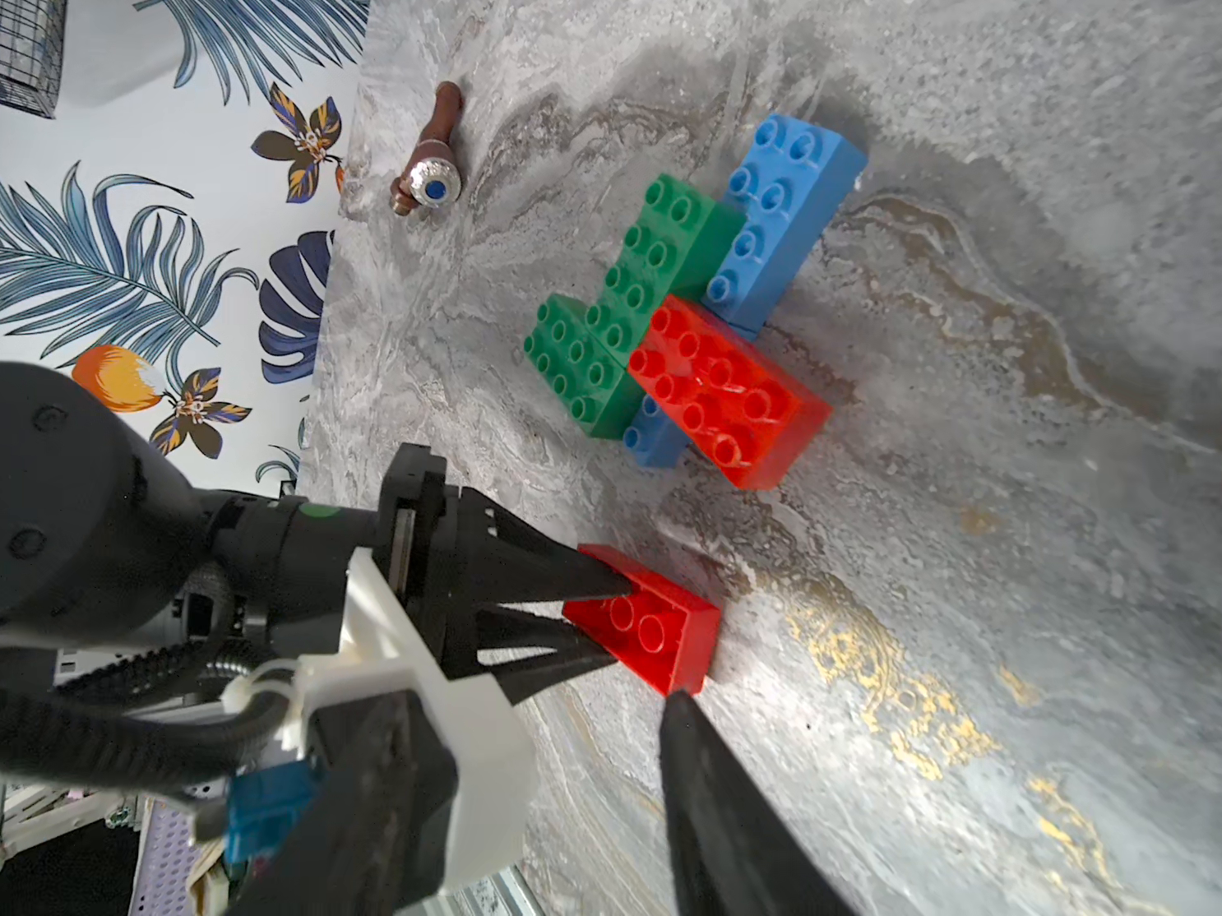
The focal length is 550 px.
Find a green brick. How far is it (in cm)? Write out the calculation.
Location: (599, 393)
Opposite edges: (538, 308), (627, 427)
Size in pixels = sqrt((627 - 538)**2 + (427 - 308)**2) = 149 px
Physical size ~ 6.7 cm
Depth = focal length * physical size / size in pixels = 550 * 6.7 / 149 = 24.7 cm
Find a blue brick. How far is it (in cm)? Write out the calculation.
Location: (790, 184)
Opposite edges: (726, 192), (813, 248)
Size in pixels = sqrt((813 - 726)**2 + (248 - 192)**2) = 103 px
Physical size ~ 3.6 cm
Depth = focal length * physical size / size in pixels = 550 * 3.6 / 103 = 19.2 cm
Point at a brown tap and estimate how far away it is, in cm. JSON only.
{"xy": [428, 184], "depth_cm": 40.8}
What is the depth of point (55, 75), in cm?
56.2
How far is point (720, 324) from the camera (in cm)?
19.4
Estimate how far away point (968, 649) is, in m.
0.152
